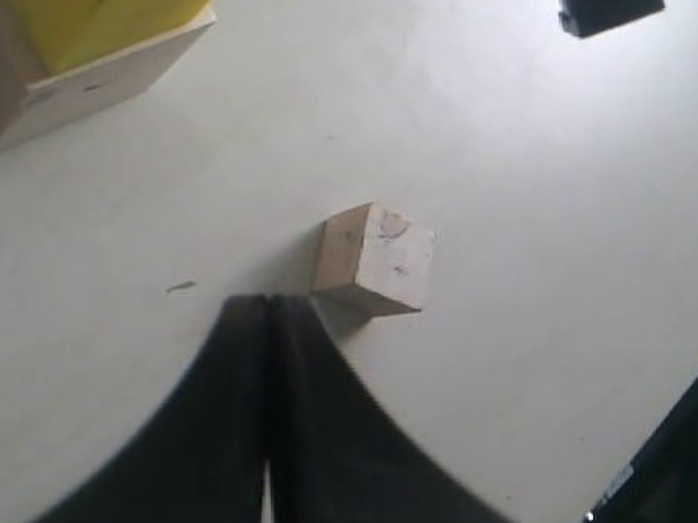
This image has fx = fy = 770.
Input: Confirm or deny: the smallest pale cube near (373,268) is wider than 27 mm. Yes or no?
Output: yes
